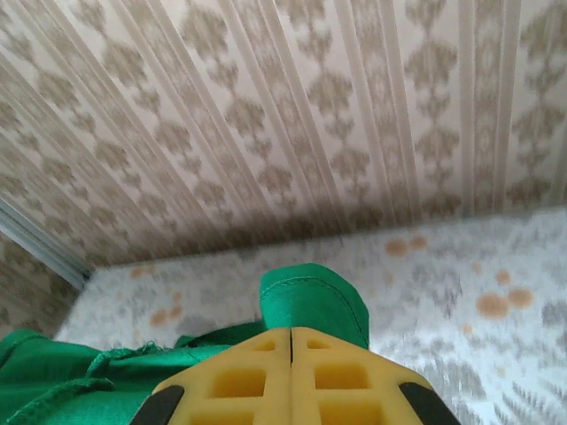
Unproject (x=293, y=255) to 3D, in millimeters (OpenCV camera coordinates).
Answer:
(16, 88, 711)

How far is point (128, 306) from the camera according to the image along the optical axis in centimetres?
77.3

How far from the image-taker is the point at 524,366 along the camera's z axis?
17.36 inches

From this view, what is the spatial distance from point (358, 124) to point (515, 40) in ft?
0.733

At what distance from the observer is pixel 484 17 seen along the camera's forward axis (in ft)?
1.377

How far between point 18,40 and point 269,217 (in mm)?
496

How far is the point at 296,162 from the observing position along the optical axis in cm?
61.0

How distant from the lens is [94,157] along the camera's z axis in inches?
25.84

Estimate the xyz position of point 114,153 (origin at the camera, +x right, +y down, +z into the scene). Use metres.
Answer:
(-0.321, -0.110, 0.643)

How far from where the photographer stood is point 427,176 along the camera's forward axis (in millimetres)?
600

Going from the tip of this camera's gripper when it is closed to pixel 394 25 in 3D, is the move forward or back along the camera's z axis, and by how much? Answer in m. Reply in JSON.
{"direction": "forward", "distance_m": 0.345}

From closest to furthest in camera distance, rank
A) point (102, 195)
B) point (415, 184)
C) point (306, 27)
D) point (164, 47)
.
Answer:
point (306, 27) < point (164, 47) < point (415, 184) < point (102, 195)

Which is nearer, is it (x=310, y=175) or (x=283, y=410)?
(x=283, y=410)

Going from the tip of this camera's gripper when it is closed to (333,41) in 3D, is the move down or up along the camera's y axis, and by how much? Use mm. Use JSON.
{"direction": "up", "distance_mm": 265}

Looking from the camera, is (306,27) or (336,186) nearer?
(306,27)

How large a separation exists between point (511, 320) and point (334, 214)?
0.338 meters

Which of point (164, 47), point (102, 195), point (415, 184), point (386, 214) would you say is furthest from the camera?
point (102, 195)

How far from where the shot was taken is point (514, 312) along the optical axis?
0.489m

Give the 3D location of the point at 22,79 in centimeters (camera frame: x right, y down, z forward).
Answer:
(-42.6, -21.5, 55.3)

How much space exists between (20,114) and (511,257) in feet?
2.840

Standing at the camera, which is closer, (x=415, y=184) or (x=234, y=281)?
(x=415, y=184)

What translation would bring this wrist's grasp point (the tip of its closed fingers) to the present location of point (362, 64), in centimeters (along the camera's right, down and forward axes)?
(10.5, -24.1, 38.4)

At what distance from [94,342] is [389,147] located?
716 mm

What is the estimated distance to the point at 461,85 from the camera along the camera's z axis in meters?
0.483

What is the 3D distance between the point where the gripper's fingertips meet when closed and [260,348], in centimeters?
1.7

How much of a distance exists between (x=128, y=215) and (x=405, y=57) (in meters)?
0.635

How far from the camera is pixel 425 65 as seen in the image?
469 mm
